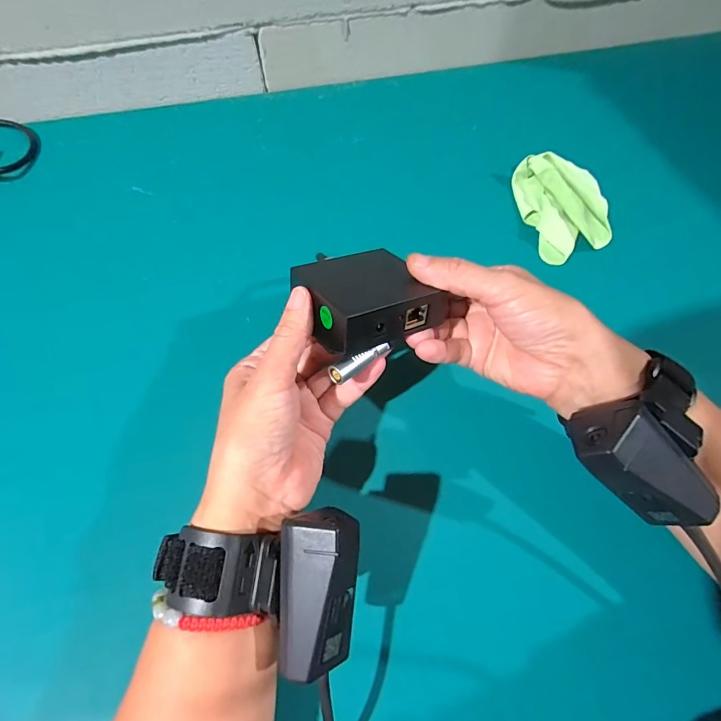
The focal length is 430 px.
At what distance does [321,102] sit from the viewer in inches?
18.53

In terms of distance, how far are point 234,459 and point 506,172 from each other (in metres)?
0.374

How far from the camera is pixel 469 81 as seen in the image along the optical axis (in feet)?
1.639

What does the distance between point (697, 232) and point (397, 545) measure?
38.1 cm

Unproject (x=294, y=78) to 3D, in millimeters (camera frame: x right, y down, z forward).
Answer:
(-74, -314, 477)

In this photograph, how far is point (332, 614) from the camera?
0.192m

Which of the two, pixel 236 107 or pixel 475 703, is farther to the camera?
pixel 236 107

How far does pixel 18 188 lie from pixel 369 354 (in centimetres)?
41.0

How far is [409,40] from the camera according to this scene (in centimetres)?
46.4

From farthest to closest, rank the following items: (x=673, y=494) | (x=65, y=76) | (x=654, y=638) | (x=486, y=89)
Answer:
1. (x=486, y=89)
2. (x=65, y=76)
3. (x=654, y=638)
4. (x=673, y=494)

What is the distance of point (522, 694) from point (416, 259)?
0.251 meters

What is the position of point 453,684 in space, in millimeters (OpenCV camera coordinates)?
(52, 181, 240)

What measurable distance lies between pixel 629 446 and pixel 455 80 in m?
0.480

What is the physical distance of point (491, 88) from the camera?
50.0 centimetres

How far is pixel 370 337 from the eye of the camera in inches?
9.28

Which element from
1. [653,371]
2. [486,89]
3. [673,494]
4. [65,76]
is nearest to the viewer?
[673,494]

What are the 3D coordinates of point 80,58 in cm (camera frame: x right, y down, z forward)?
(-27.5, -29.6, 42.0)

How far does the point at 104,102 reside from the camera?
46.0 centimetres

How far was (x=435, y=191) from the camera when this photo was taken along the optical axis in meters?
0.416

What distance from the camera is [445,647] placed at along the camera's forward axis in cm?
24.8

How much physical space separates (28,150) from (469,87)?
47.7cm

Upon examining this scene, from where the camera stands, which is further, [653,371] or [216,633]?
[653,371]
